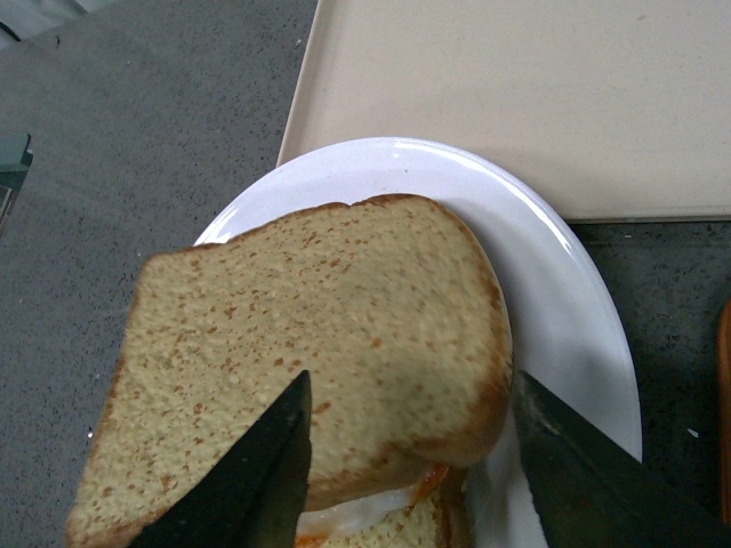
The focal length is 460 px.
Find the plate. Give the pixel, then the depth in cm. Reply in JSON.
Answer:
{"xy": [570, 308], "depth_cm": 13.7}

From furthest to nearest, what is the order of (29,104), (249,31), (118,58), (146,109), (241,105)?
(29,104) → (118,58) → (146,109) → (249,31) → (241,105)

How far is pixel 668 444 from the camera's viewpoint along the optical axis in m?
0.137

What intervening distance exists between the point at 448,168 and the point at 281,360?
0.298 ft

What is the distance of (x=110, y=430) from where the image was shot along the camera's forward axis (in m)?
0.156

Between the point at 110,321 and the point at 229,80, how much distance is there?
0.630ft

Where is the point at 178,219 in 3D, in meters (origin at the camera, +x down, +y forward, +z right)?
(-0.041, 0.309, -0.128)

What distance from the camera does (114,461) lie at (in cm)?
15.0

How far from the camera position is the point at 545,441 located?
0.273 feet

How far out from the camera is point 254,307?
0.523 feet

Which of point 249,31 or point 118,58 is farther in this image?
point 118,58

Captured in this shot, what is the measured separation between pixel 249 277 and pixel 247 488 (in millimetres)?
109

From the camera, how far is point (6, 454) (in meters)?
0.339

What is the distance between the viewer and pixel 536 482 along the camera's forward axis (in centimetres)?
8.8

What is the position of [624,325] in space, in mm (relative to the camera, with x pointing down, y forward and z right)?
(16, 153, 87)

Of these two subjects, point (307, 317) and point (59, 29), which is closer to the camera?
point (307, 317)

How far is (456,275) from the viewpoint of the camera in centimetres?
13.2

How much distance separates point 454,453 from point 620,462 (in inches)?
2.05
